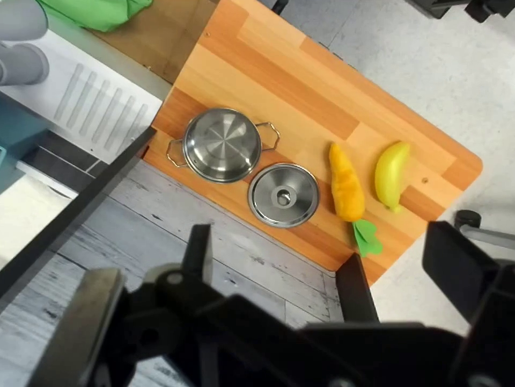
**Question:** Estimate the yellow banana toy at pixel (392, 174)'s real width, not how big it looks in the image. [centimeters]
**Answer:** 3.8 centimeters.

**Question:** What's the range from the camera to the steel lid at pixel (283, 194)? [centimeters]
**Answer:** 54.1 centimeters.

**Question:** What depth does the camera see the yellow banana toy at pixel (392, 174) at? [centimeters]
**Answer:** 49.8 centimeters.

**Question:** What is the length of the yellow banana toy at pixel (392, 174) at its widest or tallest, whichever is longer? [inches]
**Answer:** 3.3 inches.

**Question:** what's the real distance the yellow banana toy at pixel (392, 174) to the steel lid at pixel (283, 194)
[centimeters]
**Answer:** 14.3 centimeters.

